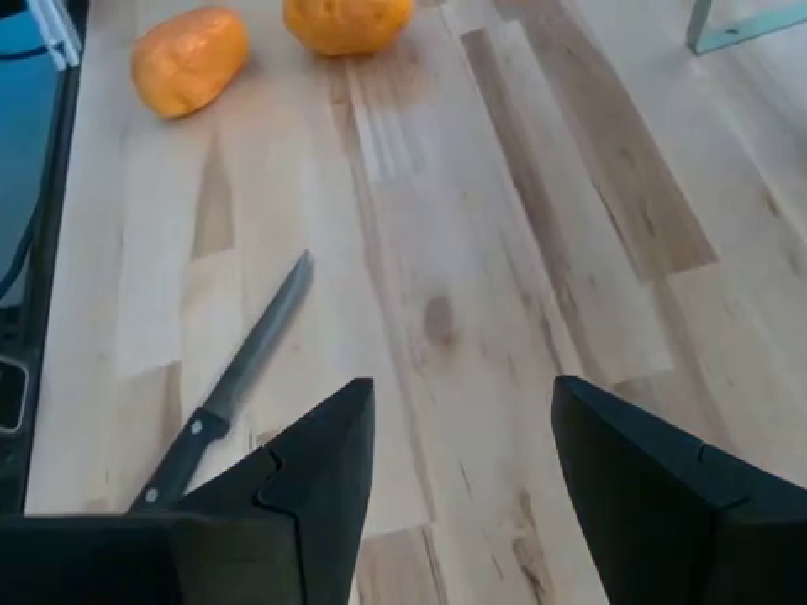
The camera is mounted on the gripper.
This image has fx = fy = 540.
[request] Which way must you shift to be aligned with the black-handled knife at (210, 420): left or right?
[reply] Left.
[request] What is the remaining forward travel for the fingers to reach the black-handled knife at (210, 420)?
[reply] 15.7 cm.
